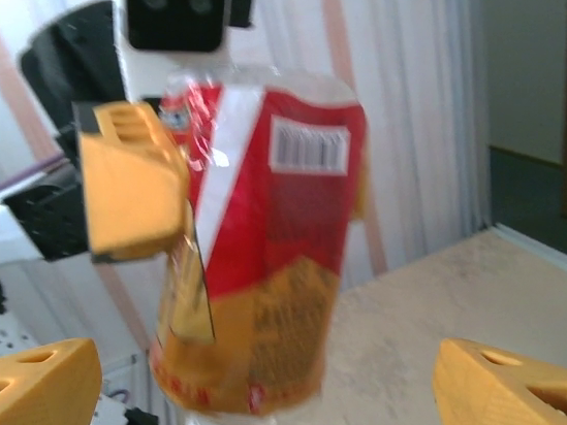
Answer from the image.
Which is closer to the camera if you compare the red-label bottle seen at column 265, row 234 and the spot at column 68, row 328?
The red-label bottle seen at column 265, row 234
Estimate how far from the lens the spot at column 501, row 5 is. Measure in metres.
2.428 metres
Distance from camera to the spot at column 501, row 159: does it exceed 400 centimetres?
No
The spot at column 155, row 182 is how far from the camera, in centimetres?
10.4 centimetres
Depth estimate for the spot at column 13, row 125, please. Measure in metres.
0.600 metres
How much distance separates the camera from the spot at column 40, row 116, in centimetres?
60.8 centimetres
